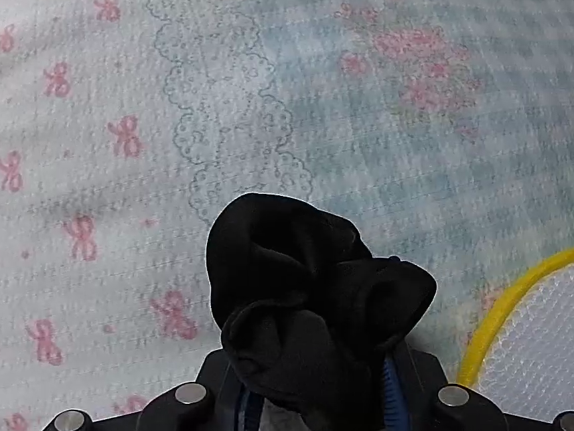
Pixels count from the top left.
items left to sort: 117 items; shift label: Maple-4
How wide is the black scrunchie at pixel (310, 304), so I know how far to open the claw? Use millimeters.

47

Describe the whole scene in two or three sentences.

A gripper at the bottom of the view holds a bunched black fabric scrunchie. Behind it is a pale fabric with pink bows, a lacy line pattern, pink flowers and blue-and-white checks. Part of a white mesh item with a yellow edge shows at the lower right.

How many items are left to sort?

117 items

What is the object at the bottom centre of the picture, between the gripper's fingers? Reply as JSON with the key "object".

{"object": "black scrunchie"}

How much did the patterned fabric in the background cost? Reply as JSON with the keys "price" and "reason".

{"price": null, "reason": "The photo doesn't show what the fabric cost, so I can't tell."}

